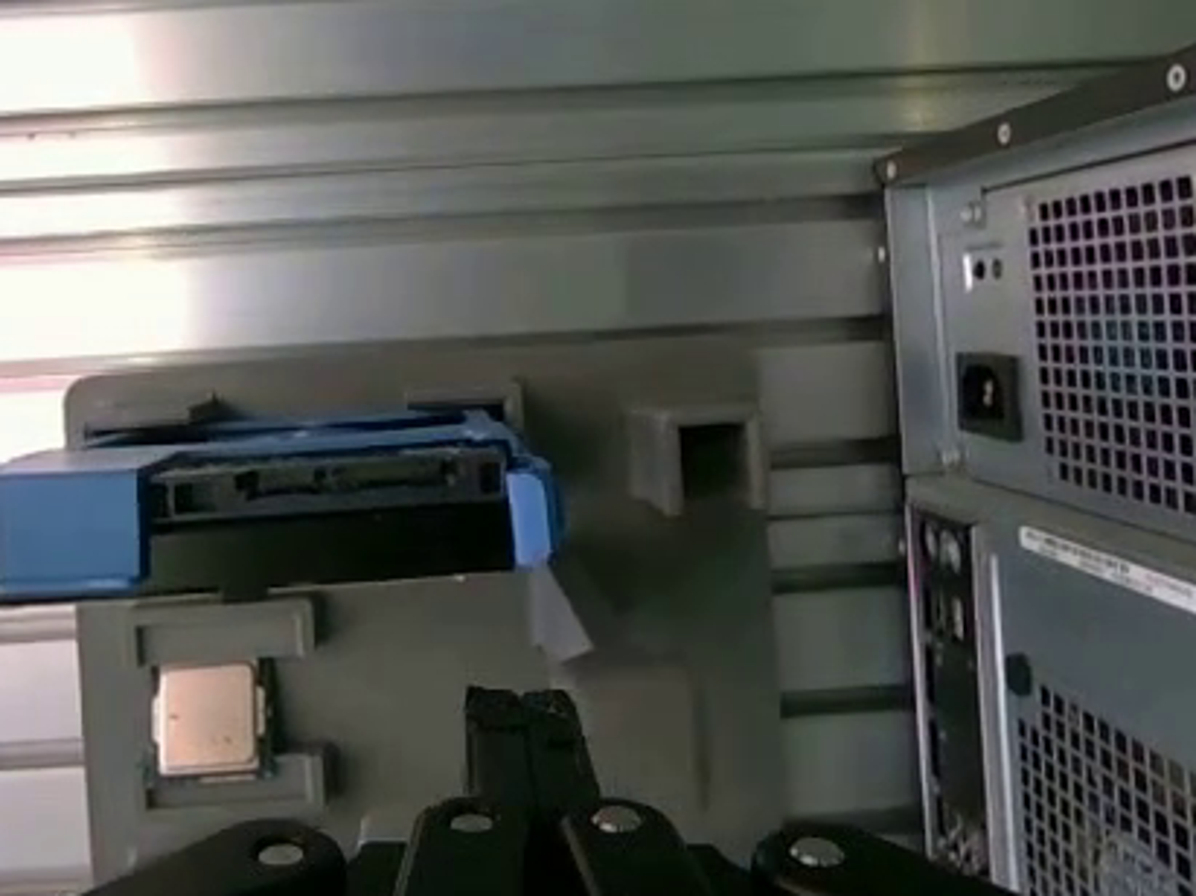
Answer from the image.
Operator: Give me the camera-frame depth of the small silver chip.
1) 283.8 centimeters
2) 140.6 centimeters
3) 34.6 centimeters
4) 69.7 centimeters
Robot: 3) 34.6 centimeters
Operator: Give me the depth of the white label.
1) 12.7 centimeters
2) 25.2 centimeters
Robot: 2) 25.2 centimeters
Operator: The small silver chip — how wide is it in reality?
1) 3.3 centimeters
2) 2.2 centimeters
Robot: 1) 3.3 centimeters
